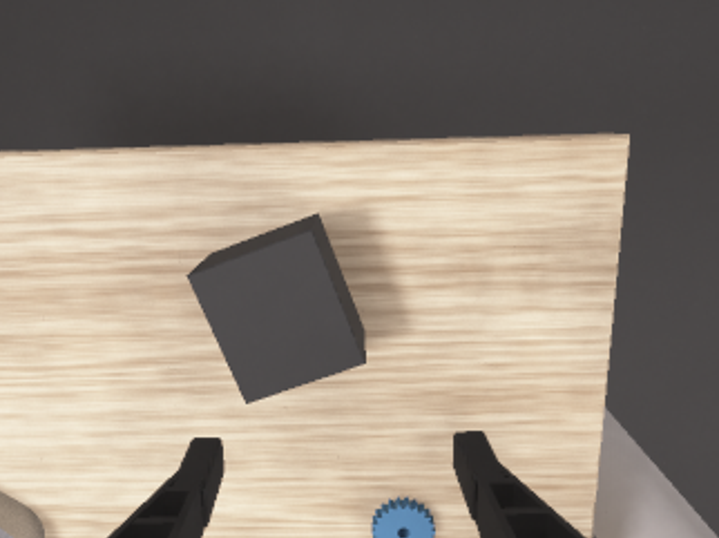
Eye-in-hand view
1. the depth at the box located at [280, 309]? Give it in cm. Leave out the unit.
26.2
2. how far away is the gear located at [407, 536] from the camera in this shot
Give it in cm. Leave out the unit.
34.2
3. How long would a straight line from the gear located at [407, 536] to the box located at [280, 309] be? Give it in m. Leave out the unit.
0.177
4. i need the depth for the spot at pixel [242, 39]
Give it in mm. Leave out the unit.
1106
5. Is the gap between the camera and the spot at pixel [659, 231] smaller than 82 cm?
No
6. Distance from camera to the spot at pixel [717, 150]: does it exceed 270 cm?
No
